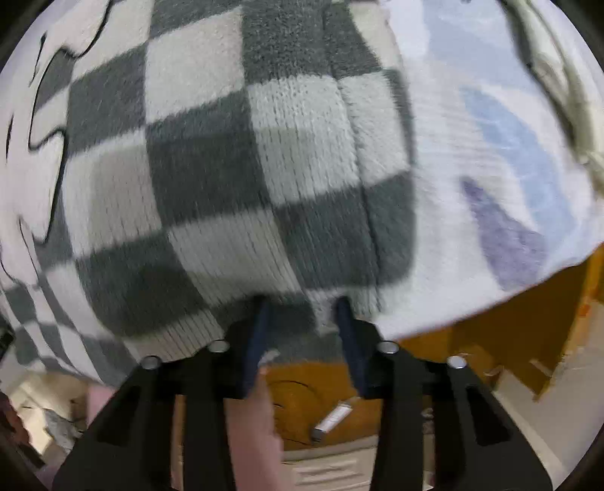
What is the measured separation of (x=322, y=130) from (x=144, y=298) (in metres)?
0.13

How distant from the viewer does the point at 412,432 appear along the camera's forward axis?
0.04 metres

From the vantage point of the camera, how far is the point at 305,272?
109 millimetres

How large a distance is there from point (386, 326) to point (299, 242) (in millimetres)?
72

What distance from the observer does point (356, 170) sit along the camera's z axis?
0.321 ft

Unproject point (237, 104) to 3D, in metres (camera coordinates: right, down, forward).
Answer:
(-0.028, -0.062, 0.086)

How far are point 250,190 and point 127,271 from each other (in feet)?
0.28

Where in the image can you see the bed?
(502, 158)

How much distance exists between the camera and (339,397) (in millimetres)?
861

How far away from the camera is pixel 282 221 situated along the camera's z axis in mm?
102

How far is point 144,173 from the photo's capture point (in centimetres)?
9.2

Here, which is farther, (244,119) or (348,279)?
(348,279)

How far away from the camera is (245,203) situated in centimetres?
9.9

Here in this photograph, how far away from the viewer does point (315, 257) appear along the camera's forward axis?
107mm

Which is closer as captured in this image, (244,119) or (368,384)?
(368,384)

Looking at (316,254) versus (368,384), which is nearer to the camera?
(368,384)

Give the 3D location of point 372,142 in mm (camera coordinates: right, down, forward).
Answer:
(32, -46, 94)
